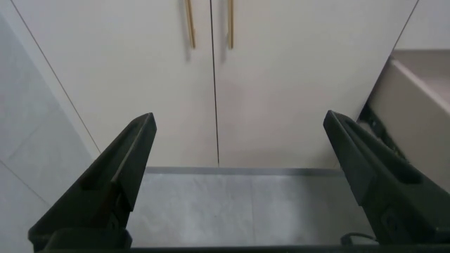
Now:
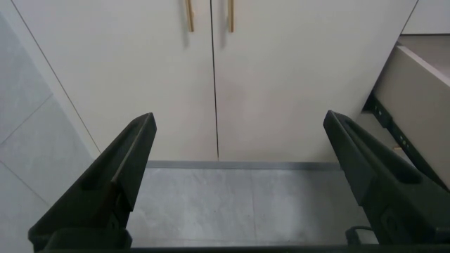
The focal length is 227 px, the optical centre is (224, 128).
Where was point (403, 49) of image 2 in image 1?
[396, 63]
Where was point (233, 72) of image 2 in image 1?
[233, 84]
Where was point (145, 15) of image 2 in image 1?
[149, 31]
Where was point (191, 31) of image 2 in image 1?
[193, 46]
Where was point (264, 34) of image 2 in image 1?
[263, 49]
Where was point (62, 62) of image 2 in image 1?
[69, 74]
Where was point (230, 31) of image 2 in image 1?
[230, 47]
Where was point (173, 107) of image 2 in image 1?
[175, 117]
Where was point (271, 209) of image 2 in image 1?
[270, 214]
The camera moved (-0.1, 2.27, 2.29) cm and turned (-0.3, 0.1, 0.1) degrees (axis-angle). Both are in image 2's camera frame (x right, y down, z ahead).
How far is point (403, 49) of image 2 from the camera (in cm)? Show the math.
Same point in image 1: (396, 63)
Lens distortion: too large to triangulate
Estimated depth: about 51.9 cm
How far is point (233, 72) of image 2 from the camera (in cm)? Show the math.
Same point in image 1: (233, 84)
Lens distortion: small
Corrected for the turn = (233, 84) rotated by (0.3, -0.1, -0.1) degrees = (233, 83)
Parallax in y = 83 - 72 = 11 px
Pixels from centre = 83 - 128 = -45 px
Depth = (focal length * move down - pixels from centre * move ahead) / parallax = (227 * 2.27 - (-45) * 2.29) / 11 = (515.29 - (-103.05)) / 11 = 618.34 / 11 = 56.2 cm
